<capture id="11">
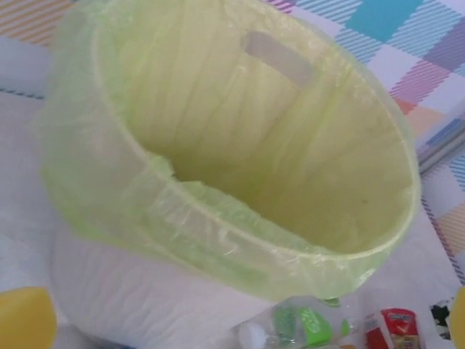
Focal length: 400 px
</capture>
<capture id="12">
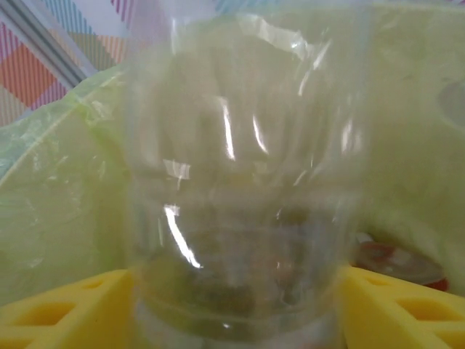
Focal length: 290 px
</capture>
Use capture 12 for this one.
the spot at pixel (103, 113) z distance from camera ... 151 mm
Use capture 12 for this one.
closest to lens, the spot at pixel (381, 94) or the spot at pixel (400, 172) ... The spot at pixel (381, 94)
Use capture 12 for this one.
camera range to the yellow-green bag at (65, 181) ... 149 mm
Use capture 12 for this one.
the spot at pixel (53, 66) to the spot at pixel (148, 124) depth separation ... 437 mm
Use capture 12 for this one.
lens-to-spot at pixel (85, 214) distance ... 161 mm
